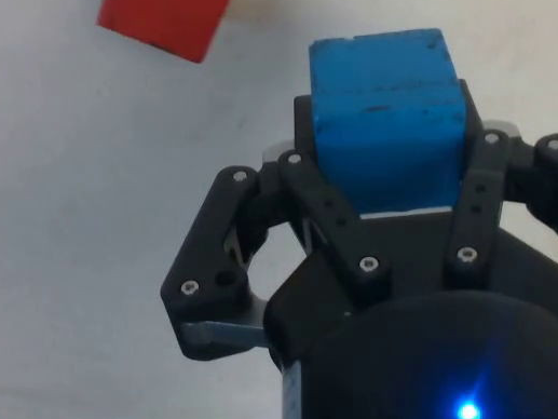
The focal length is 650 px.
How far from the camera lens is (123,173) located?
1.384 ft

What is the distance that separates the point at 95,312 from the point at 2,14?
25.4cm

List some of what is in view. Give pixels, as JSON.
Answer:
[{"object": "blue cube", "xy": [390, 118]}]

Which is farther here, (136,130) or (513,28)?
(136,130)

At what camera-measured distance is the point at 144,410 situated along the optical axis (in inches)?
24.88

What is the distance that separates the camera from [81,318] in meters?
0.526

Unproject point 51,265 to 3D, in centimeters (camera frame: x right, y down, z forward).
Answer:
(-16.3, 4.0, 48.0)

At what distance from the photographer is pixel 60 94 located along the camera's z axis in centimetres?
37.9

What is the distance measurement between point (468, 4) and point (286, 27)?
3.84 inches

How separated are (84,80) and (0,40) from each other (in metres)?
0.046

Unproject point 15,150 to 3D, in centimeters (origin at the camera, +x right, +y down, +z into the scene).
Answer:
(-15.9, -3.6, 40.6)

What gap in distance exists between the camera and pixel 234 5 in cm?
34.4

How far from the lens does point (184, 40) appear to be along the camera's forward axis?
11.86 inches

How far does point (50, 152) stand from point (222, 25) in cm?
13.9

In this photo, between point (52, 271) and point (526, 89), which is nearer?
point (526, 89)

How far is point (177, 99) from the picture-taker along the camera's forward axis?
0.384 meters

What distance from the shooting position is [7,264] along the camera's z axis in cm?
47.8

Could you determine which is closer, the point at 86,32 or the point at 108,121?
the point at 86,32
